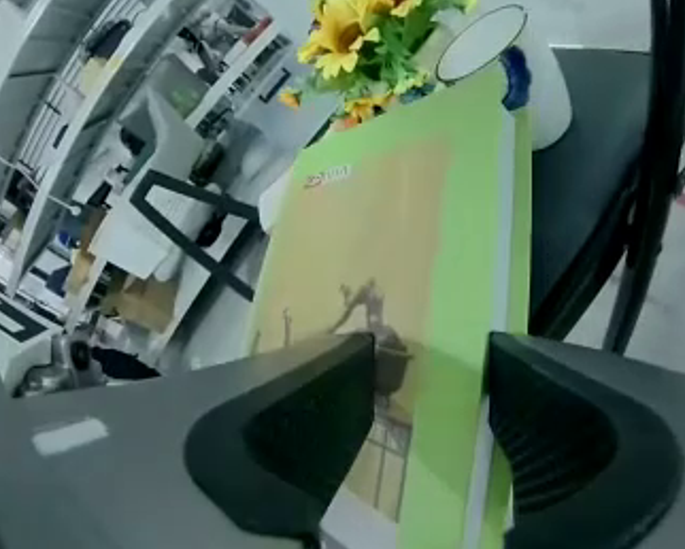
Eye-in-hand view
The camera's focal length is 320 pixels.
- Estimate the distance from the camera to the point at (x=426, y=67). Measure in inches. Round it.
= 8
- Compare the depth of the point at (x=473, y=313) and the point at (x=588, y=105). Which is farther?
= point at (x=588, y=105)
- Estimate the distance from the camera to the point at (x=298, y=18). Measure in inches. Round it.
= 55
- From this vantage point, how far off is the point at (x=447, y=315) in inches? Round it.
= 4
- What's the front-to-back distance from the point at (x=607, y=164) to the point at (x=290, y=56), relative to the camera in inches? Round it.
= 42
- Roughly how far is the point at (x=426, y=67) from the point at (x=447, y=315) in the actual scene in inches? Round it.
= 8
- How much distance lies between the point at (x=290, y=56) and the point at (x=473, y=313), point to point in inches? Round it.
= 60
